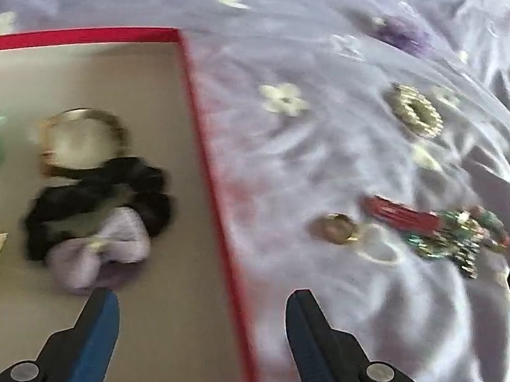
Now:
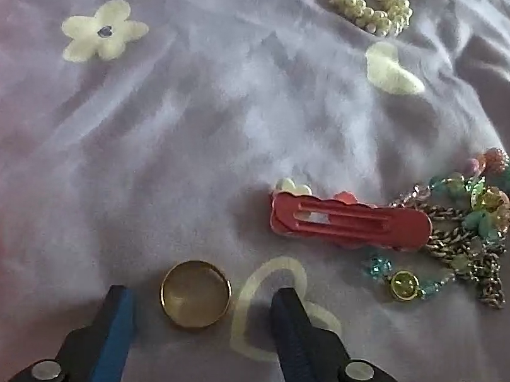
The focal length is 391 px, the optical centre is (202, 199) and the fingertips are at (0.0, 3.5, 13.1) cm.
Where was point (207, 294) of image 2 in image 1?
[346, 229]
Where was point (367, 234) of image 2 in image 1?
[410, 222]
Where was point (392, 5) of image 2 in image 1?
[431, 121]
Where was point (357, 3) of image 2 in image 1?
[411, 116]
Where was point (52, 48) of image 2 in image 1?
[257, 99]
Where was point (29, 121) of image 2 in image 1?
[251, 134]
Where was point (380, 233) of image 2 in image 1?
[416, 222]
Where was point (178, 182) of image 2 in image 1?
[329, 182]
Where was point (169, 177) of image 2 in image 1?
[325, 179]
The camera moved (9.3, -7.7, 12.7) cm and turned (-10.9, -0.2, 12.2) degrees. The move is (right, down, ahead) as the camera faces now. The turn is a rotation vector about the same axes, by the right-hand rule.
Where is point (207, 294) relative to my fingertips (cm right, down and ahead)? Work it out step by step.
In image 1: (346, 229)
Lens distortion: small
Corrected for the turn = (346, 229) rotated by (10.9, 0.2, -12.2) degrees = (344, 123)
Disparity in y = 123 − 294 = -171 px
Pixels from centre = 123 − 199 = -76 px
Depth = (focal length × move down − pixels from centre × move ahead) / disparity = (391 × (-7.7) − (-76) × 12.7) / (-171) = (-3010.7 − (-965.2)) / (-171) = -2045.5 / (-171) = 12.0 cm
Right of the camera = (x − centre x) × depth / focal length = (207 − 202) × 12.0 / 391 = 0.2 cm
Down from the camera = (y − centre y) × depth / focal length = (294 − 199) × 12.0 / 391 = 2.9 cm
Offset = (right, down, depth) − fingertips = (0.2, 2.9, 12.0) − (0.0, 3.5, 13.1) = (0.2, -0.6, -1.1) cm
Between the fingers? yes
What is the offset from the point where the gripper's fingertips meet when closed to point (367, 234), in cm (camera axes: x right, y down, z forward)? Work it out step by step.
In image 1: (410, 222)
Lens distortion: large, but it has little effect on this depth
Corrected for the turn = (410, 222) rotated by (10.9, 0.2, -12.2) degrees = (408, 102)
Disparity in y = 102 − 234 = -132 px
Pixels from centre = 102 − 199 = -97 px
Depth = (focal length × move down − pixels from centre × move ahead) / disparity = (391 × (-7.7) − (-97) × 12.7) / (-132) = (-3010.7 − (-1231.9)) / (-132) = -1778.8 / (-132) = 13.5 cm
Right of the camera ≈ 6.1 cm
Down from the camera ≈ 1.3 cm
Offset = (right, down, depth) − fingertips = (6.1, 1.3, 13.5) − (0.0, 3.5, 13.1) = (6.1, -2.2, 0.4) cm
Between the fingers? no
